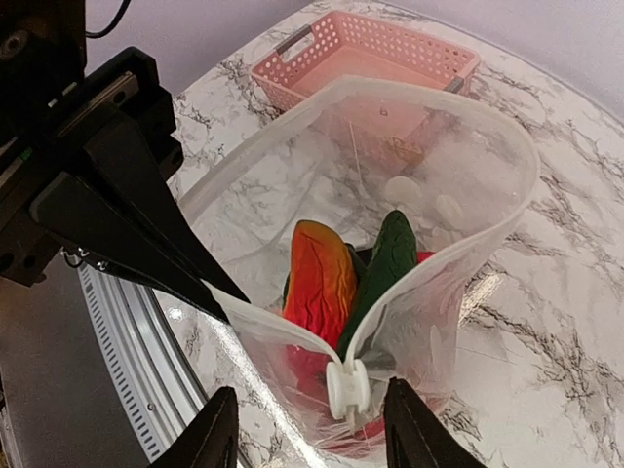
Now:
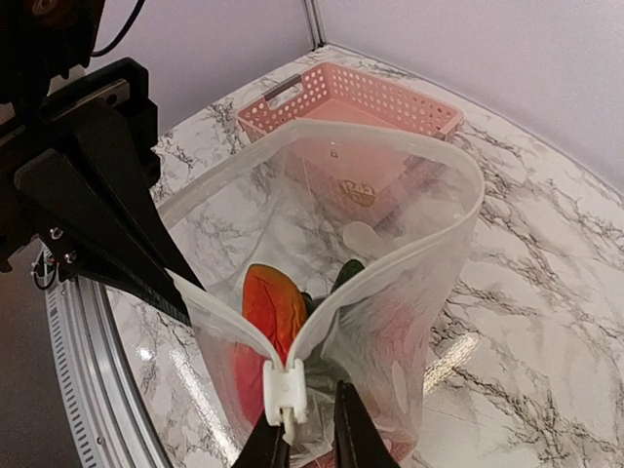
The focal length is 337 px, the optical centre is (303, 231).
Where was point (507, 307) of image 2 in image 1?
[532, 248]
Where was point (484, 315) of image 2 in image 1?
[510, 256]
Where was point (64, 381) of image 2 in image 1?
[109, 354]
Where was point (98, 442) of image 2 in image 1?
[149, 408]
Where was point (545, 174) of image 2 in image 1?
[564, 114]
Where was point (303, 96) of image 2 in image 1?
[315, 45]
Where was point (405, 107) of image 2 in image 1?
[420, 51]
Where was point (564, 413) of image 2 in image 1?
[589, 352]
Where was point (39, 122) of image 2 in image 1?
moved
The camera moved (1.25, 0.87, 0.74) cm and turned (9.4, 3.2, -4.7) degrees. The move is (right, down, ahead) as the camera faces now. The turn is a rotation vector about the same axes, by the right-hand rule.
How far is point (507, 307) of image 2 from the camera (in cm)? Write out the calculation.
Same point in image 1: (532, 248)
Lens distortion: too large to triangulate
Depth by eye ≈ 32.5 cm
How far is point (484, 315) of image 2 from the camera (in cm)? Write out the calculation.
Same point in image 1: (510, 256)
Lens distortion: too large to triangulate
Depth by eye ≈ 32.8 cm
